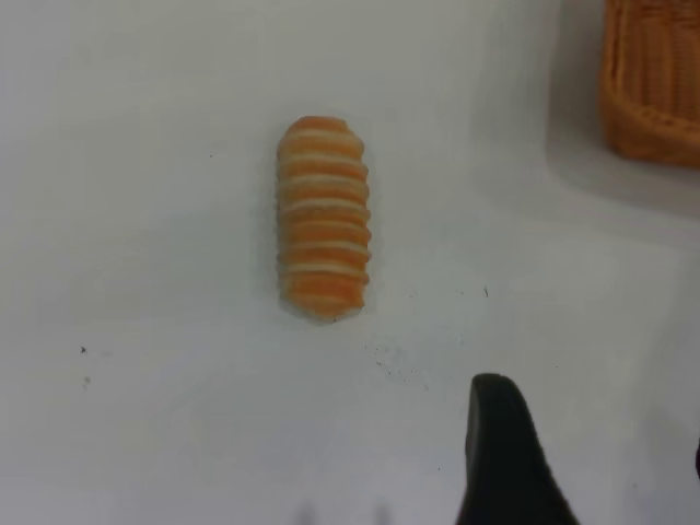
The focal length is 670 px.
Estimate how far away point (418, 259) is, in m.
0.46
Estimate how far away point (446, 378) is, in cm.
42.9
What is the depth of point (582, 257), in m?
0.47
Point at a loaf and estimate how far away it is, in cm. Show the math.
Pixel: (322, 217)
Edge pixels: (320, 116), (326, 321)
Size in pixels = √((326 - 320)² + (321 - 116)²) = 205 px
True size ≈ 13.7 cm
Depth = focal length × true size / size in pixels = 670 × 13.7 / 205 = 44.8 cm
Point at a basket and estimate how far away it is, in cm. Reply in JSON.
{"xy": [655, 83], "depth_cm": 50.6}
